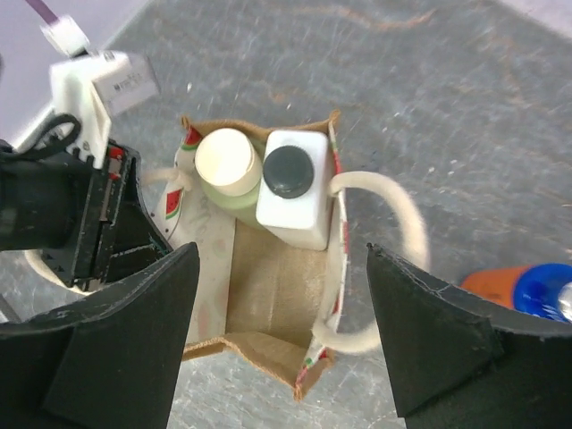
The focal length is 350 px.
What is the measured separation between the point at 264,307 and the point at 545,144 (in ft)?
1.196

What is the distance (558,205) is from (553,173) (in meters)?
0.035

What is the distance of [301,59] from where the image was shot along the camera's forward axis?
17.94 inches

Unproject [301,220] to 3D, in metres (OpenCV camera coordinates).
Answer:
(0.011, 0.003, 0.248)

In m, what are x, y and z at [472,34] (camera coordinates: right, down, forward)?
(0.229, -0.223, 0.424)

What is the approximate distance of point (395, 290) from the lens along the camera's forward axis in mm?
112

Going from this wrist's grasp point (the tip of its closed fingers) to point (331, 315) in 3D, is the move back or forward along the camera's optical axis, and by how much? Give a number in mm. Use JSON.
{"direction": "forward", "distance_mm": 108}

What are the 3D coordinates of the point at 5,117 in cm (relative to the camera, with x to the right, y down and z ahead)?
(-41.8, -14.6, 51.5)

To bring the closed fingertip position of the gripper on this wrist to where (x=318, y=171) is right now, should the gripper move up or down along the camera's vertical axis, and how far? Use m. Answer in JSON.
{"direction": "up", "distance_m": 0.048}

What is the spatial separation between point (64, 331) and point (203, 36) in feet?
1.681

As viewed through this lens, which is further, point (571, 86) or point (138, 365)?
point (571, 86)

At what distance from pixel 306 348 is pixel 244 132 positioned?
0.238m

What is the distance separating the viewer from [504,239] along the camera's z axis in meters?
0.373

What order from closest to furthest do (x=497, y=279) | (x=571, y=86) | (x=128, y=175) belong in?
1. (x=128, y=175)
2. (x=497, y=279)
3. (x=571, y=86)

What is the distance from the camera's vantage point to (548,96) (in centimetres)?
39.5

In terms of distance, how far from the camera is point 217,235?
38.0cm

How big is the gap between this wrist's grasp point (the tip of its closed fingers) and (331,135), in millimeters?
141

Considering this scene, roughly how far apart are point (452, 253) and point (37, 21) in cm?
61.8

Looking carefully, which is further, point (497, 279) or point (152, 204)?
point (152, 204)

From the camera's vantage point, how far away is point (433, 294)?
0.300 ft

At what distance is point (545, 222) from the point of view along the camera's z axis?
1.212 ft

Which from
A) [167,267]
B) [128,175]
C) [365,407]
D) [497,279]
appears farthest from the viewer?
[365,407]

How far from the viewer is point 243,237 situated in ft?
1.367

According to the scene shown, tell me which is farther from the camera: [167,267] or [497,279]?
[497,279]

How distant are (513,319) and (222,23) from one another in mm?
524

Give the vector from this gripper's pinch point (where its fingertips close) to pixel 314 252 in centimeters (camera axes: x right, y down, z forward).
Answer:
(3.4, 2.5, 24.9)

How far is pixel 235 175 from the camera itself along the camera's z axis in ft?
0.878
